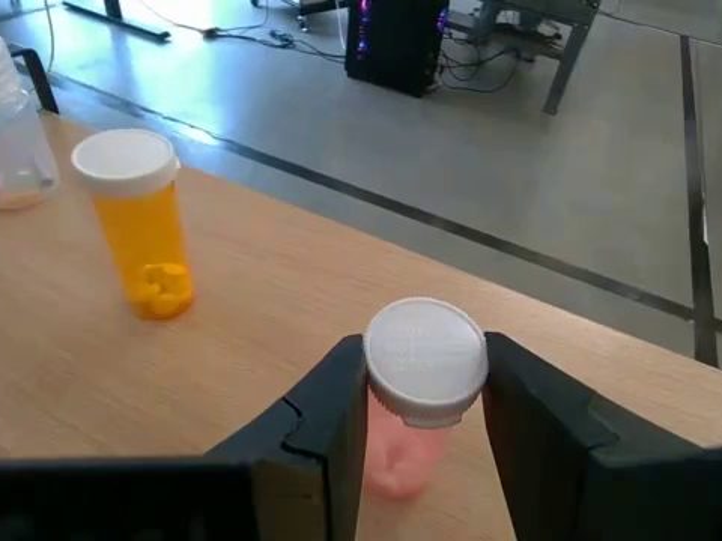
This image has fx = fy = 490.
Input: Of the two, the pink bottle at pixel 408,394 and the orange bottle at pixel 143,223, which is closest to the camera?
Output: The pink bottle.
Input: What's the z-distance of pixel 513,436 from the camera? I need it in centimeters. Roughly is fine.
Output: About 8 centimeters.
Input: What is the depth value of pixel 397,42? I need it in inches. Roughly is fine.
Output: About 98 inches.
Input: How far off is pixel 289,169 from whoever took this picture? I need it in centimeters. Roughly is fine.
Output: About 201 centimeters.
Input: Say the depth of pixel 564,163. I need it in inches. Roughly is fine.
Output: About 89 inches.
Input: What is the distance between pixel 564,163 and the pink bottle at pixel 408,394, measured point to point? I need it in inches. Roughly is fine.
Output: About 96 inches.
